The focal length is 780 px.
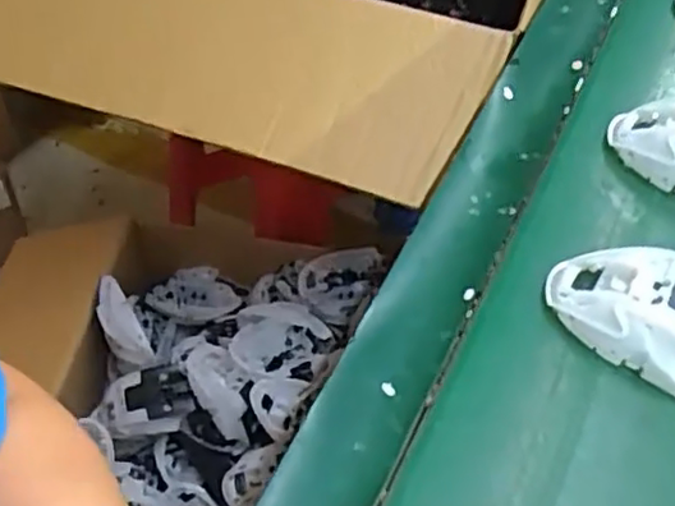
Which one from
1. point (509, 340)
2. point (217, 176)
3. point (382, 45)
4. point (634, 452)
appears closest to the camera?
point (634, 452)

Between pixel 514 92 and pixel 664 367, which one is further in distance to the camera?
pixel 514 92

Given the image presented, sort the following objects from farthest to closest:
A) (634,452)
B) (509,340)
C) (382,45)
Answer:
(382,45) > (509,340) > (634,452)

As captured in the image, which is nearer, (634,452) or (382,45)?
(634,452)

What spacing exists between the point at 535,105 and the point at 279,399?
0.363 m

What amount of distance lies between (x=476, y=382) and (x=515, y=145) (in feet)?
0.576

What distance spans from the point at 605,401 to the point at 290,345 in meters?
0.444

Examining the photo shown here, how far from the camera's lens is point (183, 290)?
0.943m

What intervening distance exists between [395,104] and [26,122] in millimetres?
1048

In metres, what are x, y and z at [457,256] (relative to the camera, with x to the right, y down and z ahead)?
(0.066, 0.003, 0.449)

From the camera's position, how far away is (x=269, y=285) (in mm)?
940

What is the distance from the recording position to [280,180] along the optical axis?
1.430 meters

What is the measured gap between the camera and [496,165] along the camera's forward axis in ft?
1.649

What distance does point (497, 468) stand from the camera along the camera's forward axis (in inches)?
15.49

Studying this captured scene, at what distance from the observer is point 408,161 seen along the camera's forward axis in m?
0.638

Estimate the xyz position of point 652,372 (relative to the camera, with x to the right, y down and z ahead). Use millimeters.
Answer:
(164, 63, 419)

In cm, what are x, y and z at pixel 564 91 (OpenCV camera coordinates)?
(15.6, -11.1, 56.3)

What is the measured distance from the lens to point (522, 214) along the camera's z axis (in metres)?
0.494

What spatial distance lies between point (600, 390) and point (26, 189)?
1295mm

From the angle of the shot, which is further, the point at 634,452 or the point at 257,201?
the point at 257,201

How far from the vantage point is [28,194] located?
1475 millimetres

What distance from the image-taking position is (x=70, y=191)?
1.462 m

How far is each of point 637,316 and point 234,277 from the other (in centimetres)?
61.3
